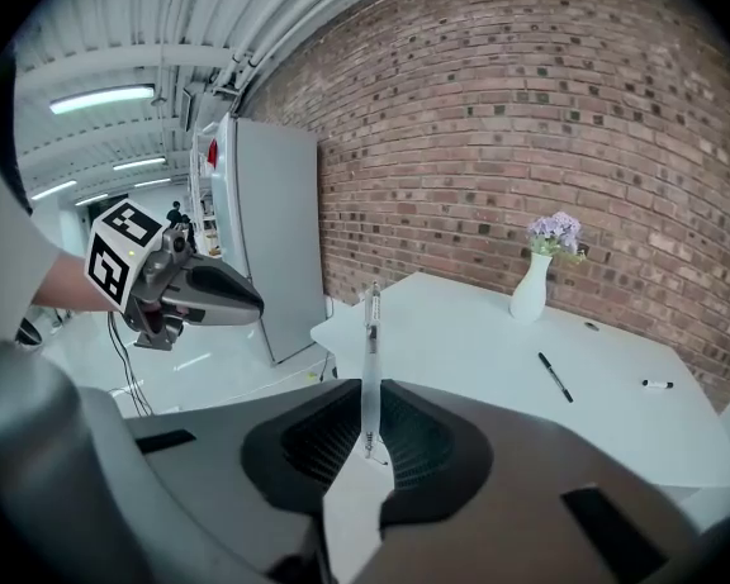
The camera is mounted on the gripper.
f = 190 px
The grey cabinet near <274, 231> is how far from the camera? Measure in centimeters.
About 104.0 centimeters.

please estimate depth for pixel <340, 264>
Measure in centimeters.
Looks like 134.8 centimeters.

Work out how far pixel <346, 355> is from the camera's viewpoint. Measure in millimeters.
The depth is 400 millimeters.

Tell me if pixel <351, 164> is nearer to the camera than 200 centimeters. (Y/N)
Y.

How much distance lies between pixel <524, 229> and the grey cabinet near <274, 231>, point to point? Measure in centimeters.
Looks like 123.1 centimeters.

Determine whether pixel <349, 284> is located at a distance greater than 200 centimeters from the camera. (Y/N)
N.

